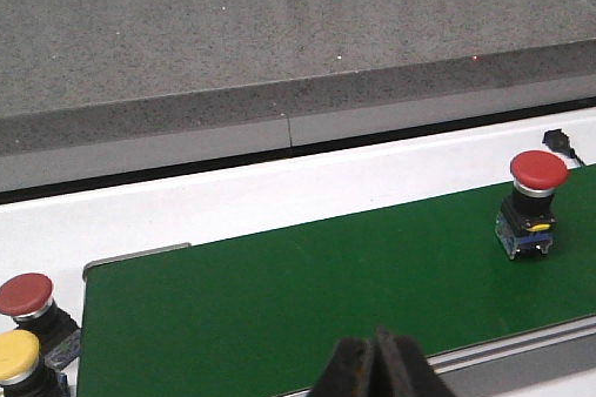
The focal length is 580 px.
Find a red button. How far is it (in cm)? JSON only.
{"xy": [538, 169], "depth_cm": 39.2}
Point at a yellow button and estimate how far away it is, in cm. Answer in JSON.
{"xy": [15, 348], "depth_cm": 37.8}
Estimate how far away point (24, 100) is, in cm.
54.9
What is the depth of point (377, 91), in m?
0.612
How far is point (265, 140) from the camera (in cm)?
62.5
